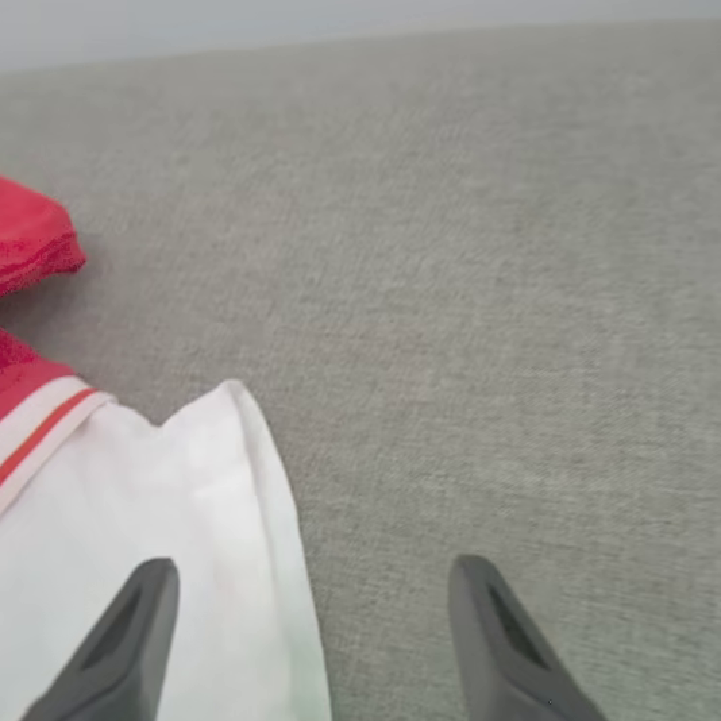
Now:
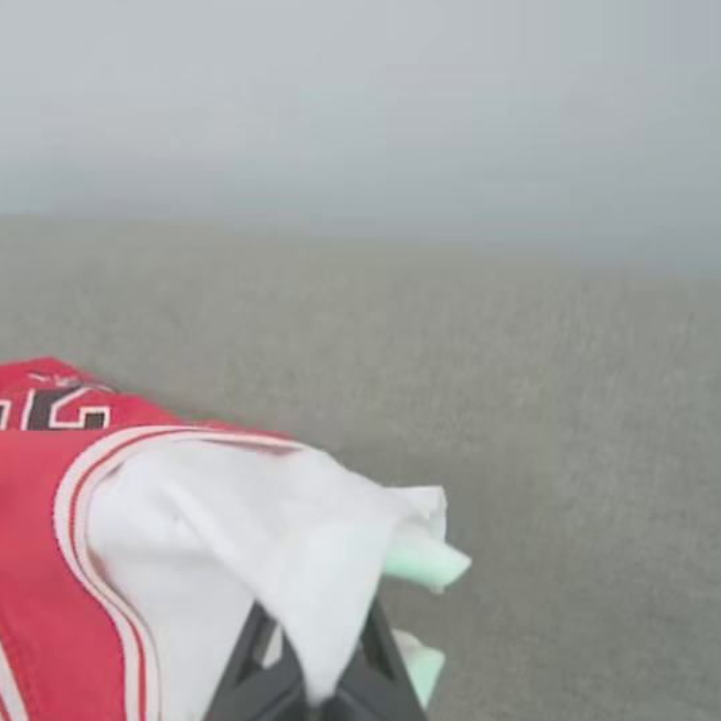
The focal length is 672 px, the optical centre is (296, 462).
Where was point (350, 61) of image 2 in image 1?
out of view
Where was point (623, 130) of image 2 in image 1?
out of view
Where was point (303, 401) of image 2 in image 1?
[321, 134]
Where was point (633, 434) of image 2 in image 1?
out of view
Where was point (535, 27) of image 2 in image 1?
out of view
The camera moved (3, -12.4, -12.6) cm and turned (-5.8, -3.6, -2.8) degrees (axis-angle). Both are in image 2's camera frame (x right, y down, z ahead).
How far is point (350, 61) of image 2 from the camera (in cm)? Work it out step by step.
Same point in image 1: out of view, so can't triangulate
Estimated depth ~ 46.8 cm
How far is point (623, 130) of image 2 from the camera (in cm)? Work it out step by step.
Same point in image 1: out of view, so can't triangulate
Estimated depth ~ 44.2 cm
